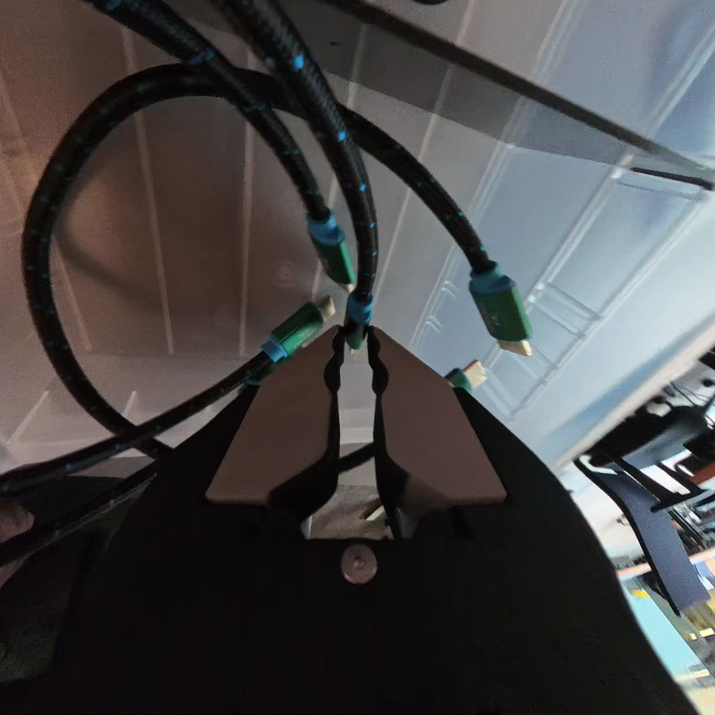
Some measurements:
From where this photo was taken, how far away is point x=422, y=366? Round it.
Looks like 0.11 m.
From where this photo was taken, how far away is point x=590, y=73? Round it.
Looks like 0.12 m.
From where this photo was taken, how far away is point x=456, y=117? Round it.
Looks like 0.11 m.
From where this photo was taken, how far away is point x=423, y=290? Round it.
Looks like 0.17 m.
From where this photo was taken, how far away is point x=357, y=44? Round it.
Looks like 0.06 m.
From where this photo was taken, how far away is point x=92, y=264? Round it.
Looks like 0.12 m.
